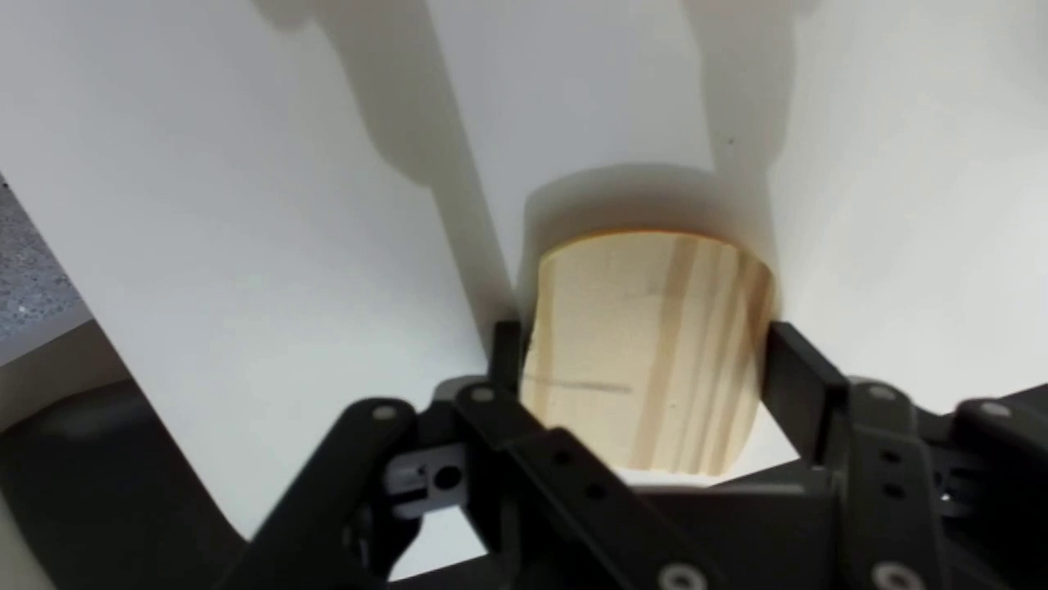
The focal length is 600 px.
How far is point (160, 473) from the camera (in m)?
0.47
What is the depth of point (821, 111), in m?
0.14
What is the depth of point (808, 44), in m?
0.14
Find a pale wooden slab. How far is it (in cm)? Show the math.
Location: (657, 297)
Edges: (533, 332), (760, 365)
Size in the image = sqrt((760 - 533)^2 + (365 - 332)^2) = 229 px
Physical size ≈ 6.2 cm
Distance = focal length * physical size / size in the image = 600 * 6.2 / 229 = 16.2 cm
